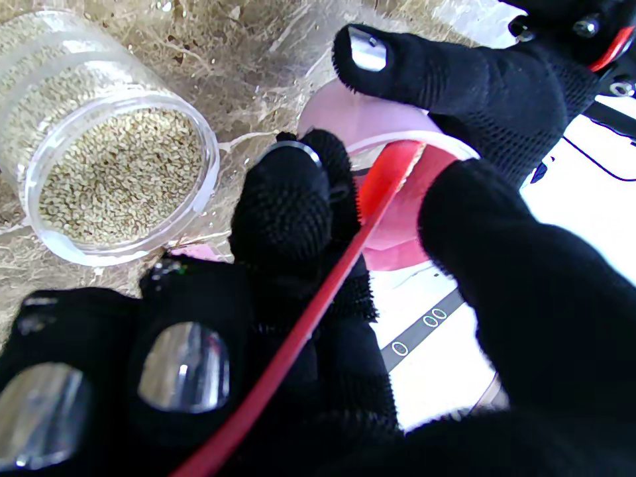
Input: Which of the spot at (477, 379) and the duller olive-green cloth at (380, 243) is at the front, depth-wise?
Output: I don't see any duller olive-green cloth in this image.
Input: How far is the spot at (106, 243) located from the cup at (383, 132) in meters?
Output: About 0.129 metres, straight-line.
